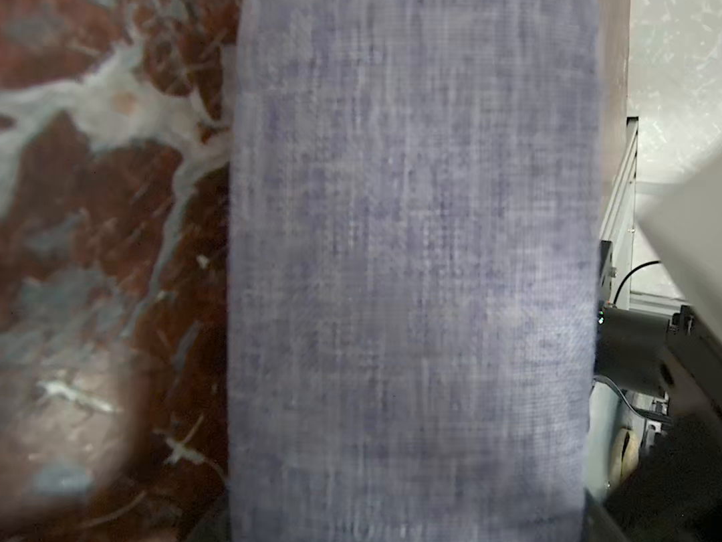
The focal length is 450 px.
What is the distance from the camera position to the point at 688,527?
9.9cm

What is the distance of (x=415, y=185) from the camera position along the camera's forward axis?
0.07m

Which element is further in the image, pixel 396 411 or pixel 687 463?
pixel 687 463

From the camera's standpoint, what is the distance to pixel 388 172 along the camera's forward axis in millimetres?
69

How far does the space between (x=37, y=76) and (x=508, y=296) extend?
0.07 meters

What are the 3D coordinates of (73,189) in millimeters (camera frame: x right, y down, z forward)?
(-42, -11, 70)

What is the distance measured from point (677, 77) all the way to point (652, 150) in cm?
9.7

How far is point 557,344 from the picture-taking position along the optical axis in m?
0.07

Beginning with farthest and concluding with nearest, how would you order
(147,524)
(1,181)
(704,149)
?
(704,149)
(147,524)
(1,181)

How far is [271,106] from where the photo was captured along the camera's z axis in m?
0.07

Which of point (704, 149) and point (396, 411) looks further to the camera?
point (704, 149)

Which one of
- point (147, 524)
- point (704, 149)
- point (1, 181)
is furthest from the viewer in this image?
point (704, 149)

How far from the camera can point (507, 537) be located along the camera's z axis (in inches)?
2.77

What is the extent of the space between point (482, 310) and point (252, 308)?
0.121ft

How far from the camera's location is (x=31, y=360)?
69mm

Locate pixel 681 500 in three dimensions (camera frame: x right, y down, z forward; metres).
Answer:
(0.075, 0.050, 0.100)

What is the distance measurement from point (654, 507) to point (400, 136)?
0.10m

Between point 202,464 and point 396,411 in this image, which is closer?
point 396,411

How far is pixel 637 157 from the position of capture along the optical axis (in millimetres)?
578

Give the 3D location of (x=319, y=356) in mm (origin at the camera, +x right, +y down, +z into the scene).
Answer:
(-6, 12, 72)

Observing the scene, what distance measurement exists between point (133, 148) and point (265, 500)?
57 millimetres

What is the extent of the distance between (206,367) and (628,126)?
24.31 inches

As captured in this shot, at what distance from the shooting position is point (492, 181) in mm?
67
